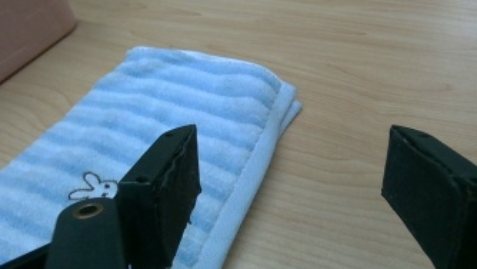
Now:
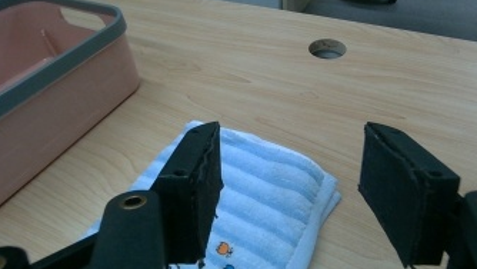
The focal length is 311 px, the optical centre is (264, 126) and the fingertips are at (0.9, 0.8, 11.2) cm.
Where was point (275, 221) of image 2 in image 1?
[228, 130]
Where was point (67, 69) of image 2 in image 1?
out of view
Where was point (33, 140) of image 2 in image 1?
out of view
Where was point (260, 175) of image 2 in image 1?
[211, 89]
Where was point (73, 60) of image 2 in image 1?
out of view
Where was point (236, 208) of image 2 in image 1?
[184, 122]
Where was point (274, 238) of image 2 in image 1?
[228, 145]
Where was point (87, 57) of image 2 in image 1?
out of view
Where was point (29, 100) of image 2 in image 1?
out of view
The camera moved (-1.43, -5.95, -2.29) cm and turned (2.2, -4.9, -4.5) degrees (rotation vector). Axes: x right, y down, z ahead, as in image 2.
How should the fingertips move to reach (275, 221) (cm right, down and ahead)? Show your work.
Match in image 1: (228, 130)
Lens distortion: small
Without the rotation = (228, 130) rotated by (-2.2, 4.9, 4.5) degrees = (254, 140)
Shift in y = 140 - 221 = -81 px
Pixels from centre = 140 - 126 = 14 px
Depth = (focal length × move down - pixels from centre × move ahead) / shift = (311 × (-5.95) - 14 × (-2.29)) / (-81) = (-1850.45 - (-32.06)) / (-81) = -1818.39 / (-81) = 22.4 cm
Right of the camera = (x - centre x) × depth / focal length = (275 - 264) × 22.4 / 311 = 0.8 cm
Down from the camera = (y - centre y) × depth / focal length = (221 - 126) × 22.4 / 311 = 6.8 cm
From the fingertips = (right, down, depth) - fingertips = (0.8, 6.8, 22.4) - (0.9, 0.8, 11.2) = (-0.1, 6.0, 11.2) cm
If I closed now, would that point be between the fingertips? no
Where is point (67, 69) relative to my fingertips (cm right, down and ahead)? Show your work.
Match in image 1: out of view, so can't triangulate
Depth by eye ≈ 27.6 cm
Right of the camera = (x - centre x) × depth / focal length = (67 - 264) × 27.6 / 311 = -17.5 cm
Down from the camera = (y - centre y) × depth / focal length = (69 - 126) × 27.6 / 311 = -5.1 cm
From the fingertips = (right, down, depth) - fingertips = (-17.5, -5.1, 27.6) - (0.9, 0.8, 11.2) = (-18.4, -5.9, 16.4) cm
If I closed now, would that point be between the fingertips? no
